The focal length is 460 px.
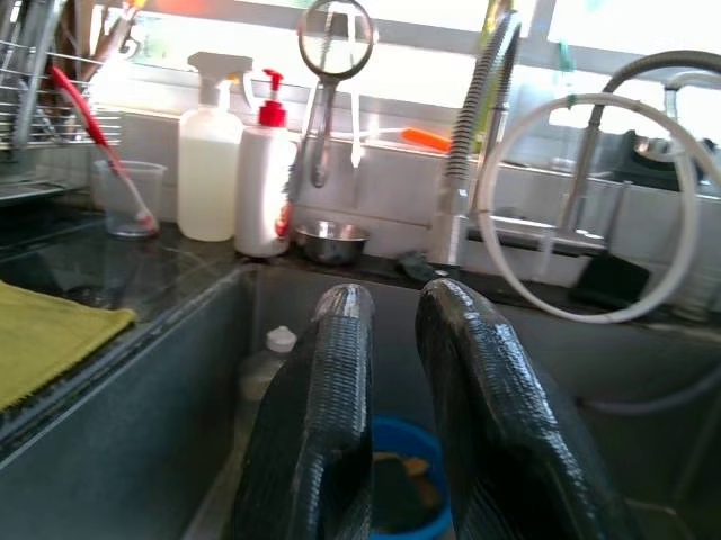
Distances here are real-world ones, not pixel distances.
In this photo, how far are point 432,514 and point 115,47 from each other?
1.939ft

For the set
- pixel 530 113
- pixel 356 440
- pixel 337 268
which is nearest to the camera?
pixel 356 440

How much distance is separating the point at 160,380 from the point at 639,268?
49.7 centimetres

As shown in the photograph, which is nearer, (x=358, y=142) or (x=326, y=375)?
(x=326, y=375)

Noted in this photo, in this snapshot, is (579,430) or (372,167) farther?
(372,167)

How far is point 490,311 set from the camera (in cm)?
8.0

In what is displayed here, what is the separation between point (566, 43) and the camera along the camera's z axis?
478 mm

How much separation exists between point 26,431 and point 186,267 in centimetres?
24.3

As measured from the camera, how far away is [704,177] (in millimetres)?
503

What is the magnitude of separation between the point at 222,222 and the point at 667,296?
1.653 feet

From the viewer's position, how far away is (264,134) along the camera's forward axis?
0.453 metres

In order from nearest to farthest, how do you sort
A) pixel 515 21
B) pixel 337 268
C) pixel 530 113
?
pixel 515 21
pixel 530 113
pixel 337 268

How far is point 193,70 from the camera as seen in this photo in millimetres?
496

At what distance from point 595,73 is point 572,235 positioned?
0.174 m

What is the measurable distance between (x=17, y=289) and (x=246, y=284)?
0.190 meters

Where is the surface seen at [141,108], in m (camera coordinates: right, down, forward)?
(-0.259, -0.186, 0.514)

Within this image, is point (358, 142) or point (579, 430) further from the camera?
point (358, 142)

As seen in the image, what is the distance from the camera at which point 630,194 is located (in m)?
0.498

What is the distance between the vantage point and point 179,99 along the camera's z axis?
0.510 m

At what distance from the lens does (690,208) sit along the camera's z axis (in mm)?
482

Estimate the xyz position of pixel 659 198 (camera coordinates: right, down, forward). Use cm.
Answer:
(32.8, -7.9, 49.6)

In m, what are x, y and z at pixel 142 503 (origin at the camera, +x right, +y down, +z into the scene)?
(-0.154, 0.162, 0.307)

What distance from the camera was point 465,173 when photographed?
29.1cm
